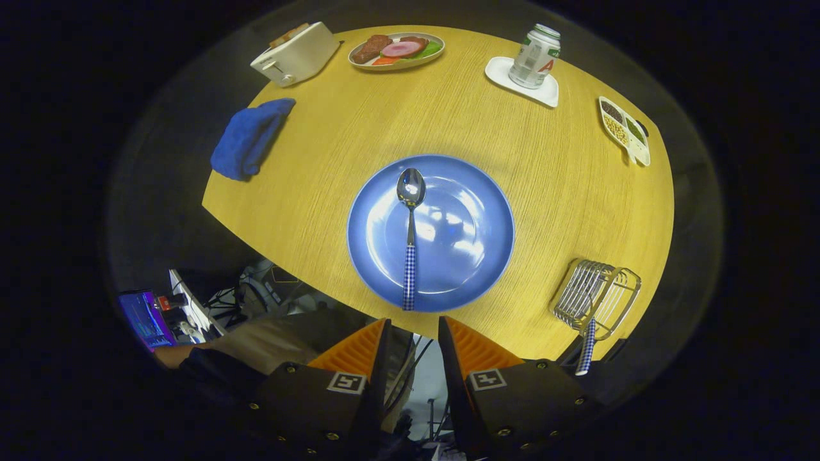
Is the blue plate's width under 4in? No
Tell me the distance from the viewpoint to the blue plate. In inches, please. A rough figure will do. Around 10in.
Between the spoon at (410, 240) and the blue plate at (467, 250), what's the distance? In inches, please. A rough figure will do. ~3in
